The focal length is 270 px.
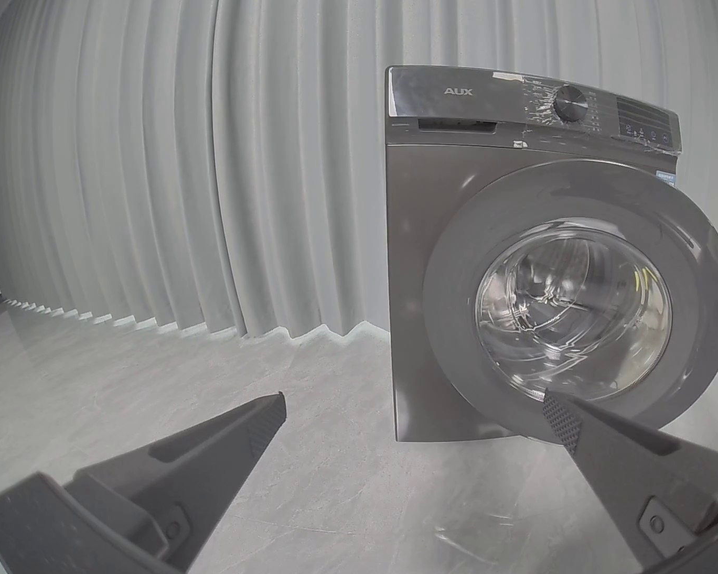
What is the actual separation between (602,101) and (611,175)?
133mm

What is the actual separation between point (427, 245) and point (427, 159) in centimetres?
14.0

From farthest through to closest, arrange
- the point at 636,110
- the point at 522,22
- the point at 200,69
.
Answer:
the point at 200,69, the point at 522,22, the point at 636,110

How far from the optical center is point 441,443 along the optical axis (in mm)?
665

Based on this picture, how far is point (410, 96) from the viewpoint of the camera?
335mm

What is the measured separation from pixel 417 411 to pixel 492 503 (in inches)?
11.31

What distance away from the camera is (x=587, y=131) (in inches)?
11.62

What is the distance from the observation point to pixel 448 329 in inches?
18.46

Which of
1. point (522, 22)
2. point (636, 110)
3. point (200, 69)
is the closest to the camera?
point (636, 110)

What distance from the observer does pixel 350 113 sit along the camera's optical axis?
2.764 ft

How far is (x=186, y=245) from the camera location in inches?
43.24

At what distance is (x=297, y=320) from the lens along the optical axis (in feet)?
3.822

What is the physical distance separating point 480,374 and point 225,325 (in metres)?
1.120

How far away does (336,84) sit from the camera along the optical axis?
0.786m

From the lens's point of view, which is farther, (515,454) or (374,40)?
(374,40)

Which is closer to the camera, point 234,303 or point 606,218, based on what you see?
point 606,218

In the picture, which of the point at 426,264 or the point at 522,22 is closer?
the point at 426,264

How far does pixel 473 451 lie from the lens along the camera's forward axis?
0.624 metres

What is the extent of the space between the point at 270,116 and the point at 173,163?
45.5 centimetres

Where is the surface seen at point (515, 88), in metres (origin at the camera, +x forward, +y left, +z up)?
(0.303, -0.228, 0.301)

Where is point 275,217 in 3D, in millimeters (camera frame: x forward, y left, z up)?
(978, 311, 248)

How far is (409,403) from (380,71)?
96.4cm

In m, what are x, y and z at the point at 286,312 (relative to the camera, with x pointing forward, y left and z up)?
(1.146, 0.305, -0.106)
